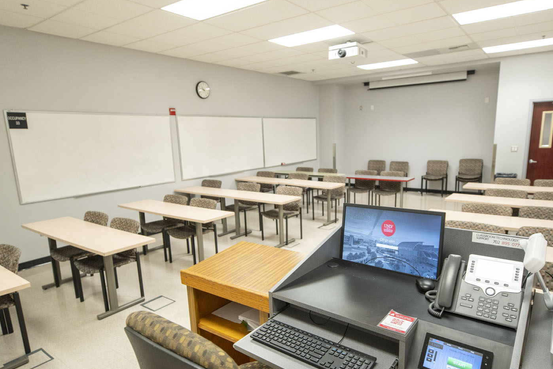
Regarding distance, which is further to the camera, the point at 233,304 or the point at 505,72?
the point at 505,72

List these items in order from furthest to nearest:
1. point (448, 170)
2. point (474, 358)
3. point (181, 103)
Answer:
point (448, 170)
point (181, 103)
point (474, 358)

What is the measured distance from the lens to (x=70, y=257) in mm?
3484

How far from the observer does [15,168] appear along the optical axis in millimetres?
4259

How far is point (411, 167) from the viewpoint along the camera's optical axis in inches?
360

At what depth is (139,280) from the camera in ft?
11.0

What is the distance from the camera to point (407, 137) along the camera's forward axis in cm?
910

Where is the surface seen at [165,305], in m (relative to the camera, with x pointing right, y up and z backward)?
(-1.07, -1.17, -3.24)

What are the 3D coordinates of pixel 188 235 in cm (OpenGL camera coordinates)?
(-107, -64, -417)

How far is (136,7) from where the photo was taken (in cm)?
358

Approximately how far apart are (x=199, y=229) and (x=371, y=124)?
7163mm

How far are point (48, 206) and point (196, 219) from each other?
87.3 inches

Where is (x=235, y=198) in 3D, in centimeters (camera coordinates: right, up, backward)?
(-62, -23, -520)

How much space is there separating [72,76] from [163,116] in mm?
1420

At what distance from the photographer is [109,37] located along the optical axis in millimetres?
4657

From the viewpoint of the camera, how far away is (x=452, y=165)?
8509mm

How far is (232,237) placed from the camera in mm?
5357

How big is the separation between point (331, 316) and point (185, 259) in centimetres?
359

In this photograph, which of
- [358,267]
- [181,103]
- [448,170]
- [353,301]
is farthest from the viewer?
[448,170]

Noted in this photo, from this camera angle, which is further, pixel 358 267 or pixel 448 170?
pixel 448 170

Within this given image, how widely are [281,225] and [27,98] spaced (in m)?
3.60

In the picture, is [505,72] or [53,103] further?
[505,72]

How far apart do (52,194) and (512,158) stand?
26.2 feet
